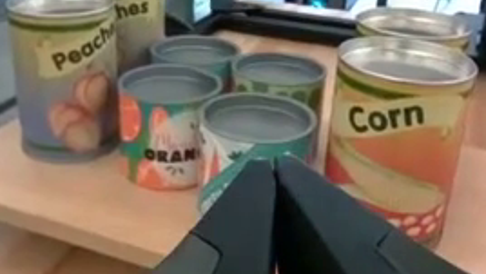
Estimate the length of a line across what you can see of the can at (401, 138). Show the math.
True span ≈ 6.3 cm
Opposite edges: (330, 123), (459, 150)
Apparent span = √((459 − 330)² + (150 − 123)²) = 132 px
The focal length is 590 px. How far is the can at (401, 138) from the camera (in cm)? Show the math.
Depth = focal length × true span ÷ apparent span = 590 × 6.3 ÷ 132 = 28.2 cm
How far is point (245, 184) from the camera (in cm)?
9.2
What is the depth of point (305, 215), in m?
0.081
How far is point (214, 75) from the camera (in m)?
0.395
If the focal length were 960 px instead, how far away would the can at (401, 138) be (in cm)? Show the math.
Depth = focal length × true span ÷ apparent span = 960 × 6.3 ÷ 132 = 45.8 cm
